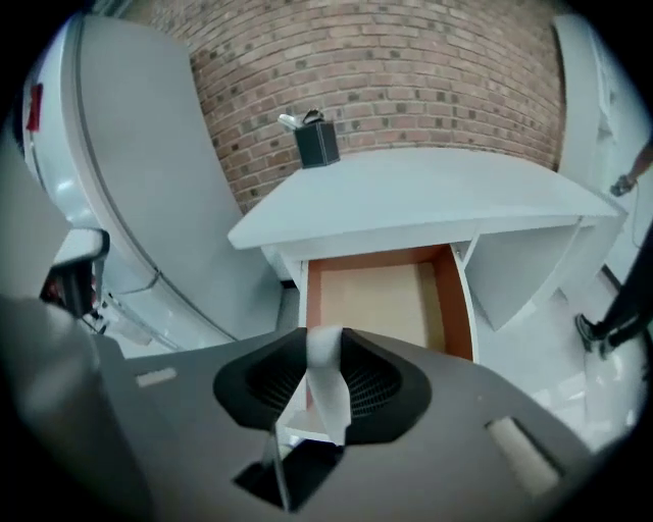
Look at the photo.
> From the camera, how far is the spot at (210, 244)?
approximately 47.3 centimeters
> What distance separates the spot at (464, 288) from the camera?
approximately 21.0 centimeters
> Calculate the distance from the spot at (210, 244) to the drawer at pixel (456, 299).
approximately 71.3 centimeters
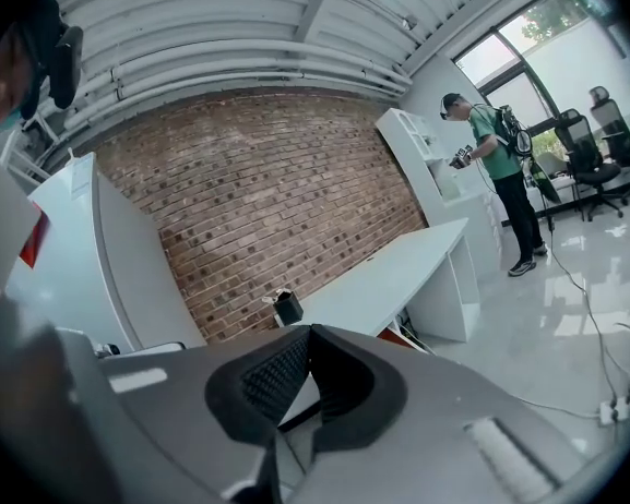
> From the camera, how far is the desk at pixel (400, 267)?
approximately 75.7 centimeters
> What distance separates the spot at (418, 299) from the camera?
approximately 102.9 centimeters
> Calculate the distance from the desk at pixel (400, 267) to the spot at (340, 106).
approximately 176.6 centimeters
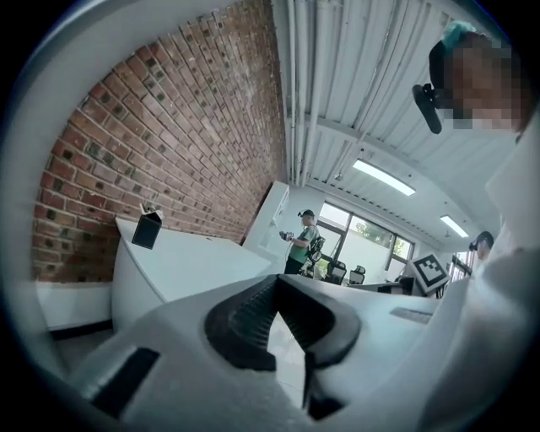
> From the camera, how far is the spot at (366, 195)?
approximately 280.0 centimeters
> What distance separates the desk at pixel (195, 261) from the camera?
approximately 55.0 centimeters
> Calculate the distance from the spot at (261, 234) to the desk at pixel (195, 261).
approximately 145.4 centimeters
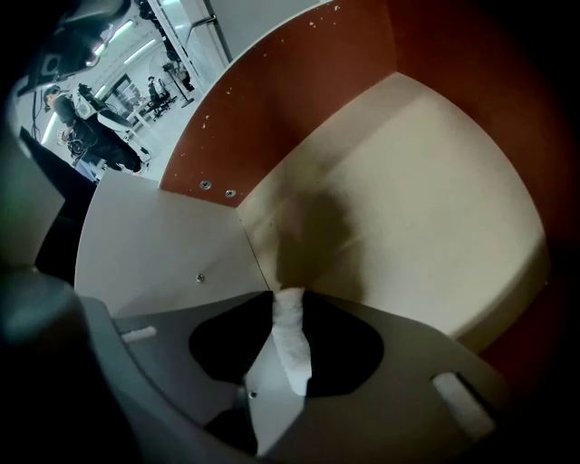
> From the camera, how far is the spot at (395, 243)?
approximately 8.6 centimeters
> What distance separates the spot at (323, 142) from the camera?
approximately 11.9 centimeters
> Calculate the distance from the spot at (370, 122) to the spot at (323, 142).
approximately 4.8 centimeters
